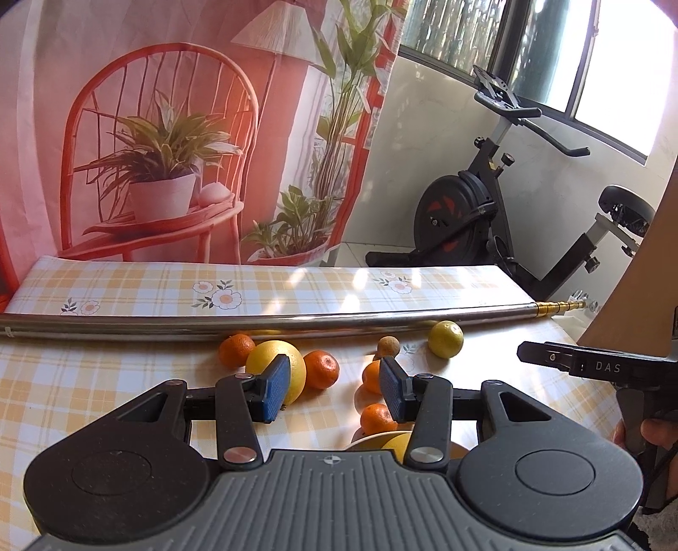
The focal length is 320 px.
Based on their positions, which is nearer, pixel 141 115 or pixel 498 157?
pixel 141 115

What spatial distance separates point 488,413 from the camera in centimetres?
7.4

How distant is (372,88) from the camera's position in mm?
813

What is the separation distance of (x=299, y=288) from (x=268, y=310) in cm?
7.0

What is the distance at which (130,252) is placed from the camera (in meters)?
0.516

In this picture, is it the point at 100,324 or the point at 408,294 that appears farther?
the point at 408,294

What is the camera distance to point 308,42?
542 mm

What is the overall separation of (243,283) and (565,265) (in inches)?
37.04

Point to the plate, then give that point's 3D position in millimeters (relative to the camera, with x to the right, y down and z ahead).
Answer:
[373, 441], at (34, 128, 241)

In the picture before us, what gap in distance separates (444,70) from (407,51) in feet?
0.698

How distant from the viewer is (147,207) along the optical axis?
497mm

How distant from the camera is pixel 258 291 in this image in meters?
0.409

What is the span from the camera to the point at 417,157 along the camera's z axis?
1.429m

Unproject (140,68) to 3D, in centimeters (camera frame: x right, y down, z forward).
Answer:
(-29.7, -33.8, 33.4)

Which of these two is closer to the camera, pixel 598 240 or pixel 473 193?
pixel 598 240

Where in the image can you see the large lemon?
(265, 356)

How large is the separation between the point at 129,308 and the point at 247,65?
1.579 ft

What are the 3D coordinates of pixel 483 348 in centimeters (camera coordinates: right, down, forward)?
(21.6, 8.7, 41.4)

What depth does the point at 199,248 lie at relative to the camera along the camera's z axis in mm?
649
